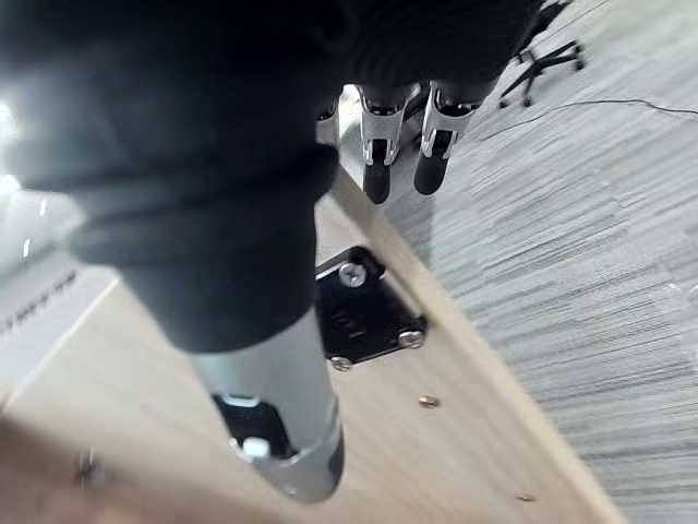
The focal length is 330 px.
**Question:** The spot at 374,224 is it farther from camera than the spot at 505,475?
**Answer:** no

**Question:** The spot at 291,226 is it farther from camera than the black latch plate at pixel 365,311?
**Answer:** no

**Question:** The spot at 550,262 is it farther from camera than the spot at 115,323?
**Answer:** yes

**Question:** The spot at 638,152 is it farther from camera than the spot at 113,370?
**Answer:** yes

